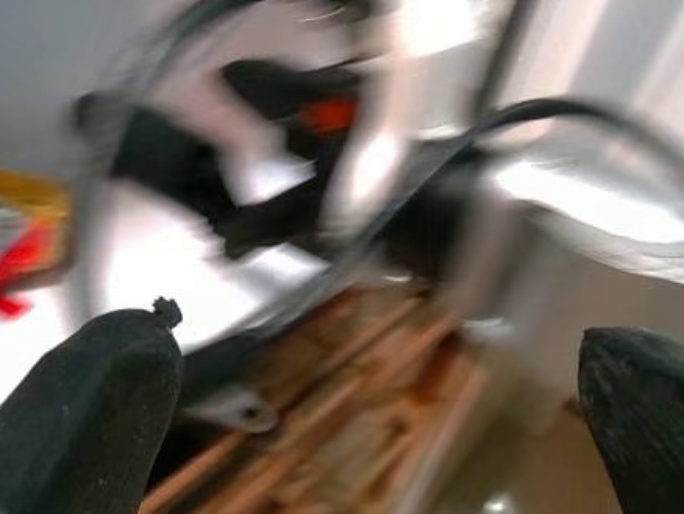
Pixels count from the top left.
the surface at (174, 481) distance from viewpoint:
29.5 centimetres.
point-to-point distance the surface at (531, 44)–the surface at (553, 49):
1.2 centimetres.
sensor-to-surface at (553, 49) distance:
34.5 centimetres.
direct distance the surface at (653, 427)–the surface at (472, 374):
60.3 centimetres.
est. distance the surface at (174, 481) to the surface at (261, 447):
4.8 centimetres.
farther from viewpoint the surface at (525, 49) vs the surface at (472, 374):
The surface at (472, 374).
